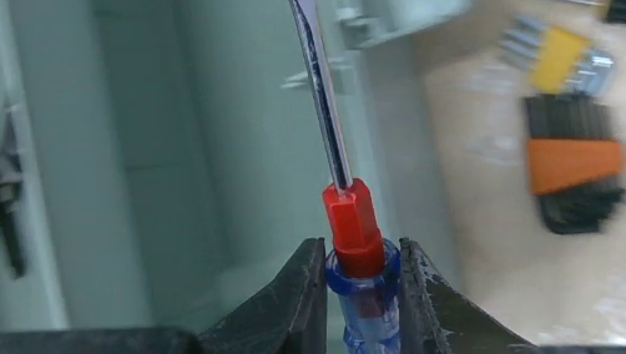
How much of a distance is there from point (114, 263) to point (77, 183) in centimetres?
4.2

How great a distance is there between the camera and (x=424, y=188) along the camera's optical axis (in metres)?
0.288

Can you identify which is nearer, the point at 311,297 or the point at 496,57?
the point at 311,297

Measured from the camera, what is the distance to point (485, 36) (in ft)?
0.986

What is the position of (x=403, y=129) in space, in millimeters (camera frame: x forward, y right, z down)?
(270, 46, -24)

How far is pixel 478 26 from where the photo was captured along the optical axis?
302 mm

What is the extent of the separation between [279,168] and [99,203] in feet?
0.449

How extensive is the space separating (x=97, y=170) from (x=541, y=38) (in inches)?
9.44

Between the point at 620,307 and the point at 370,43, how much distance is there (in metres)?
0.194

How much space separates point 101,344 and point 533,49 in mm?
293

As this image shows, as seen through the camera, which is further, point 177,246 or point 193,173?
point 193,173

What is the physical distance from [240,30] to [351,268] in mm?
304

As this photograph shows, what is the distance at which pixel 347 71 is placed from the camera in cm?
22.9

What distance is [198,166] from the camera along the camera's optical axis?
40.5 cm

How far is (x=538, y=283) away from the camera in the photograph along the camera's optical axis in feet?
0.976

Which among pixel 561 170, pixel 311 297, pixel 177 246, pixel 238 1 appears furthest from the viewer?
pixel 238 1

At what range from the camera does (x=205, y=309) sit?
1.182 ft

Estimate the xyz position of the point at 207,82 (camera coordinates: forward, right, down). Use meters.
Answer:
(0.409, -0.077, -0.070)

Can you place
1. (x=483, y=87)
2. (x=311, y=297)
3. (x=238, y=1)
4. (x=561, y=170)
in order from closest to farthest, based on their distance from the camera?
(x=311, y=297) → (x=561, y=170) → (x=483, y=87) → (x=238, y=1)

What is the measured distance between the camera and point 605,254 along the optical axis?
27.6 centimetres

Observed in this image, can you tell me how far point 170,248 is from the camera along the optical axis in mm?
336

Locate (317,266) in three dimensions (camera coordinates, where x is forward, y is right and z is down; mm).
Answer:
(117, 1, 19)

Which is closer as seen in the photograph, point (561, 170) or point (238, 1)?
point (561, 170)
